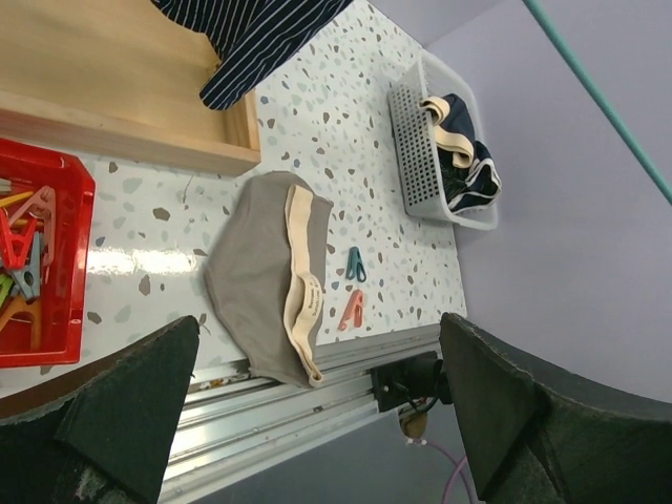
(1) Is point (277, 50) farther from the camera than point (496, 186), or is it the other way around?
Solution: Point (496, 186).
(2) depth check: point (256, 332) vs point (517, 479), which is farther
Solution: Point (256, 332).
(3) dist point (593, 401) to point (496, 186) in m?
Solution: 0.781 m.
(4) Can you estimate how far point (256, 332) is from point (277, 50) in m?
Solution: 0.328 m.
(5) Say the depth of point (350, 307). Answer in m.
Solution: 0.641 m.
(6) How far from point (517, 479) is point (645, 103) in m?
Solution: 0.914 m.
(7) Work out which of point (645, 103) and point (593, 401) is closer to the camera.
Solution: Point (593, 401).
